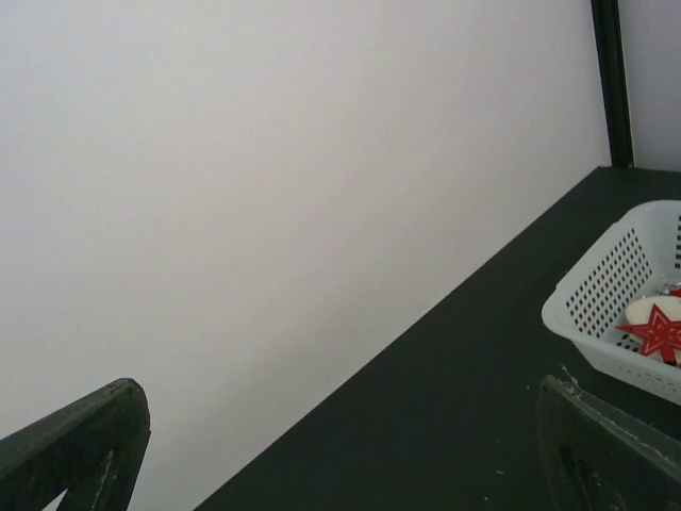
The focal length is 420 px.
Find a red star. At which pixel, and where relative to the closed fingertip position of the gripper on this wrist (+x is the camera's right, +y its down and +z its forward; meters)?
(660, 333), offset (0.376, 0.056, 0.394)

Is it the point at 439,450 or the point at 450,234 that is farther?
the point at 450,234

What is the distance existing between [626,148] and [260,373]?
84.5 centimetres

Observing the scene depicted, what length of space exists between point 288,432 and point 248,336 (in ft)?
0.610

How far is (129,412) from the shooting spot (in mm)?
87

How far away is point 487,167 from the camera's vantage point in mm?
723

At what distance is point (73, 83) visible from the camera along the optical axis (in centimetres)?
42.0

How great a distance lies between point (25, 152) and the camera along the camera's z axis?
416 millimetres

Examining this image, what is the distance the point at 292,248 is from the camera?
58.7 cm

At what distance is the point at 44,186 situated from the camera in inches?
16.98

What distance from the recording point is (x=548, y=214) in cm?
81.4

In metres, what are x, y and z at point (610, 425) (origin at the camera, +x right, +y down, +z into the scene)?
(0.045, 0.028, 0.070)

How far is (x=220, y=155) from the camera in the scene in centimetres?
50.8

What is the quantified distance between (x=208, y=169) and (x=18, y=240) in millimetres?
210

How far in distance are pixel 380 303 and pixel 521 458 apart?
0.301 metres

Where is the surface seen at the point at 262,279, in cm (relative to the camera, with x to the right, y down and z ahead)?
(-11.1, 2.8, 57.8)

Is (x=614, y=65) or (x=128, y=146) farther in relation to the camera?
(x=614, y=65)

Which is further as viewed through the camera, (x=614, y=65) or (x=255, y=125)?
(x=614, y=65)
